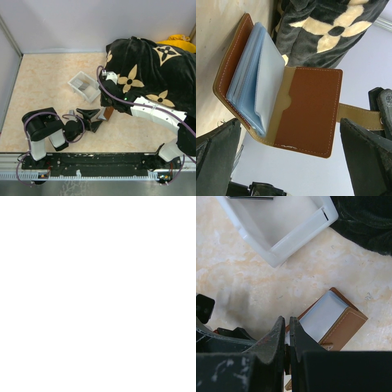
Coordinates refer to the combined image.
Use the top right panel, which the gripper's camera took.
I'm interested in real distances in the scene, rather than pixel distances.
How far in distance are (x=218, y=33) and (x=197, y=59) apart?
0.100 ft

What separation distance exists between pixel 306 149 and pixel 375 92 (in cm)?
8.5

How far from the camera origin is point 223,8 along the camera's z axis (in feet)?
0.41

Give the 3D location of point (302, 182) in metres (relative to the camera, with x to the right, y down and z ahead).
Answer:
(0.035, 0.363, 0.751)

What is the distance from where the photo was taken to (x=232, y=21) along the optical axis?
0.487 feet

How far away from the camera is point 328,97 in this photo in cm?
18.8

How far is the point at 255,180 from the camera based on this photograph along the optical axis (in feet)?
2.42

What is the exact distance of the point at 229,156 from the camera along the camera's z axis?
0.389 feet

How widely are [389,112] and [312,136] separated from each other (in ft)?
0.25

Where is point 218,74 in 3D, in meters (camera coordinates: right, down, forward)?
(-0.058, -0.018, 0.133)

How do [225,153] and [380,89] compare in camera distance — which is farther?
[380,89]

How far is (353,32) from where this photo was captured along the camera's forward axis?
35.5 cm

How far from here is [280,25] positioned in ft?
1.06

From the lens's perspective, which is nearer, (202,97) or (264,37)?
(202,97)

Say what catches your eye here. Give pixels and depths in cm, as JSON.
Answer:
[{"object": "brown leather card holder", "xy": [309, 110], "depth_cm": 18.6}]

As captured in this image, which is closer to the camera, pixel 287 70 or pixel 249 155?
pixel 287 70

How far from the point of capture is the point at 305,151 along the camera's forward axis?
0.17m

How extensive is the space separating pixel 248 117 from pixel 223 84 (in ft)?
0.12
